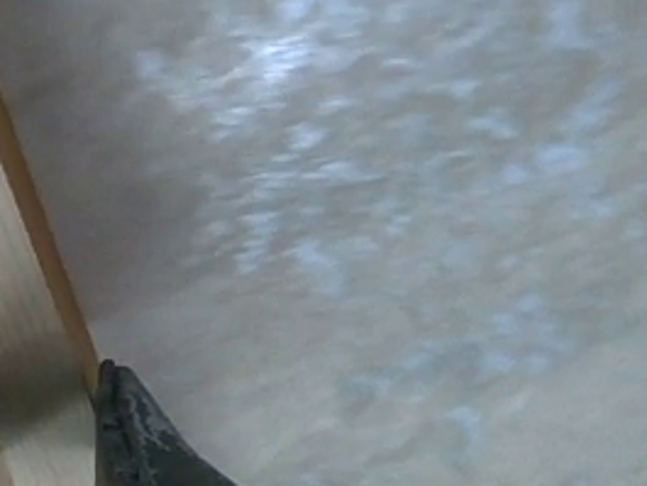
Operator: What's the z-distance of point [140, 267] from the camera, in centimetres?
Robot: roughly 15.6 centimetres
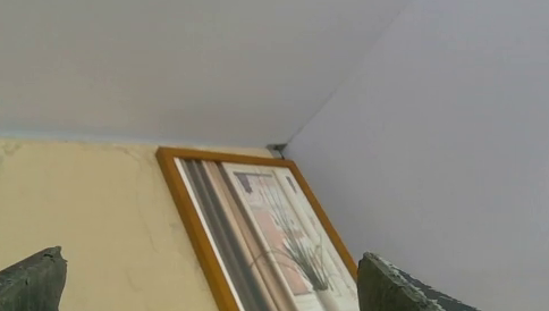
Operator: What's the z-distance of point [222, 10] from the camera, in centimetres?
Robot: roughly 73.3 centimetres
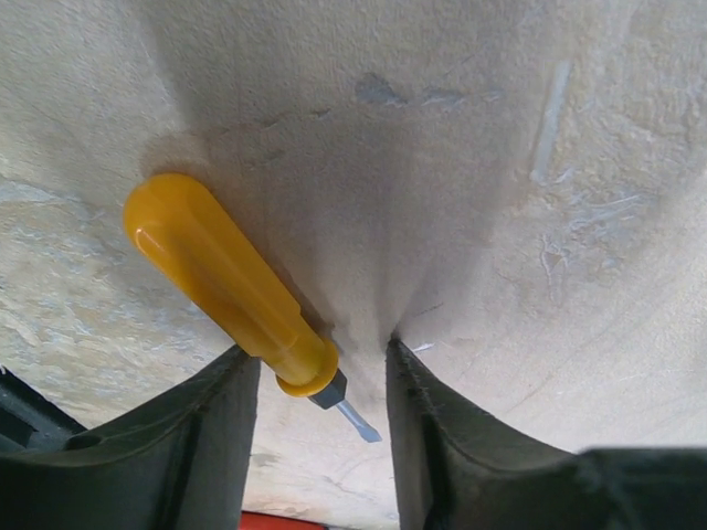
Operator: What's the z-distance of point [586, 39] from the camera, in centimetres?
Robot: roughly 7.2 centimetres
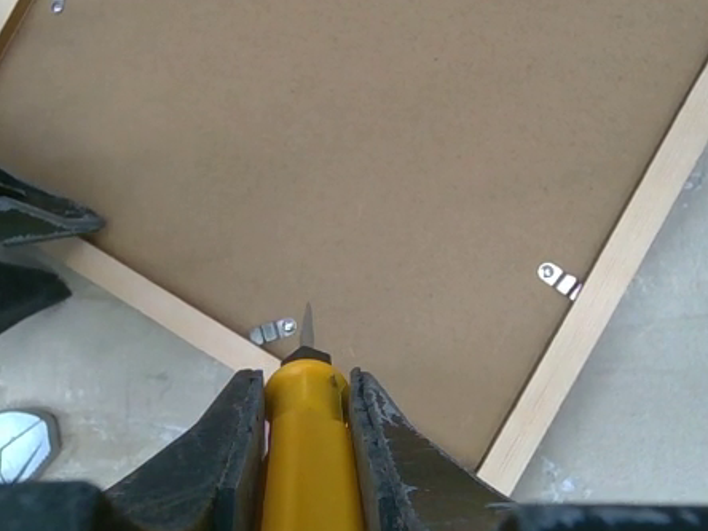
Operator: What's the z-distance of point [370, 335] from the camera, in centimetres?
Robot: roughly 30.6 centimetres
